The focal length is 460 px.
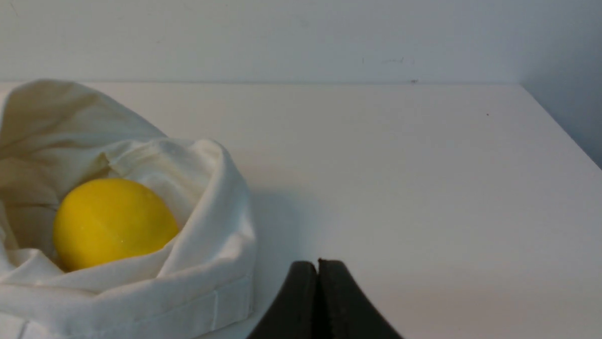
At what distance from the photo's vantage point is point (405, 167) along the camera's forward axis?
1.425 ft

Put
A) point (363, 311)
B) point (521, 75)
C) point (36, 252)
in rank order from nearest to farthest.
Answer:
point (363, 311)
point (36, 252)
point (521, 75)

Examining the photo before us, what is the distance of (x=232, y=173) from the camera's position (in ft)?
1.034

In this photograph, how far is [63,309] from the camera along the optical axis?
208 millimetres

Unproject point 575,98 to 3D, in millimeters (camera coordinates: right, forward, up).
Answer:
(367, 613, 95)

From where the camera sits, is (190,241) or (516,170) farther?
(516,170)

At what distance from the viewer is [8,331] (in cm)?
20.6

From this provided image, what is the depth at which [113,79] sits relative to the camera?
56.2 cm

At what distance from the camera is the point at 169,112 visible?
506mm

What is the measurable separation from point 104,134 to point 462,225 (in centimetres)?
28.2

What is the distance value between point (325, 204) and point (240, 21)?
0.262 m

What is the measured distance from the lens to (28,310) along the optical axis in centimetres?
20.5

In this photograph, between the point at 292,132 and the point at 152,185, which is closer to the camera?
the point at 152,185

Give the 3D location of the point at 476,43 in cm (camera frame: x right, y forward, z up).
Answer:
(21.4, 55.9, 15.3)

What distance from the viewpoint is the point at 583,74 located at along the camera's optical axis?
59.1 centimetres

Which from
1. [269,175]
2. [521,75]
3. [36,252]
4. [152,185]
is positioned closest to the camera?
[36,252]

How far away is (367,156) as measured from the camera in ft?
1.472

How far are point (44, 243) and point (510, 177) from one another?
0.385 m

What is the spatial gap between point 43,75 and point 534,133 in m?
0.572

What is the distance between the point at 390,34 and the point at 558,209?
275 millimetres

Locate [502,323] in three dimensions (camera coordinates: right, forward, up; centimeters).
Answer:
(12.9, 29.1, -9.8)

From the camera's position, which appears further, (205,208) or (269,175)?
(269,175)

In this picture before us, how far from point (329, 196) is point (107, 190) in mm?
184
